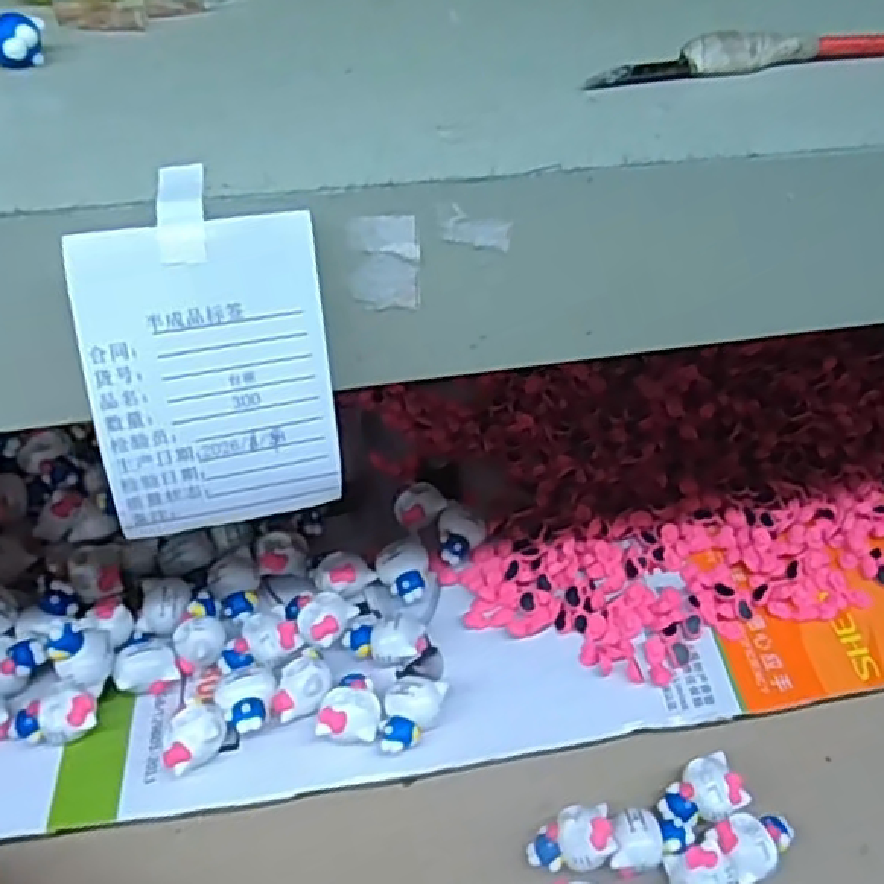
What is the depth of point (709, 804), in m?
0.363
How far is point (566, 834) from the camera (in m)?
0.350
